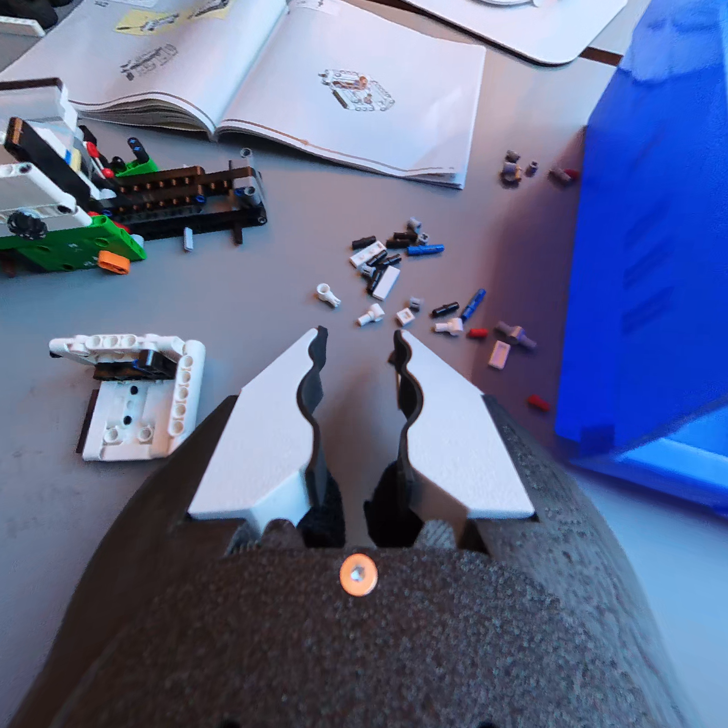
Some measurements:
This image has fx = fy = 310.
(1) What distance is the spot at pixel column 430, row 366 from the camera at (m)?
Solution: about 0.106 m
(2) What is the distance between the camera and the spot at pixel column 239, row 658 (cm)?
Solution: about 4.1 cm
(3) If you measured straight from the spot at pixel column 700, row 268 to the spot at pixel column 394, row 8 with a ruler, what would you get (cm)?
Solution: about 38.5 cm
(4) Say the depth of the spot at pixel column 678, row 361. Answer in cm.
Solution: about 9.7 cm
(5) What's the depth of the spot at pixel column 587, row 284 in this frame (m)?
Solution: about 0.174 m
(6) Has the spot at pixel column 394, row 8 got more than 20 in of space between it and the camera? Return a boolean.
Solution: false
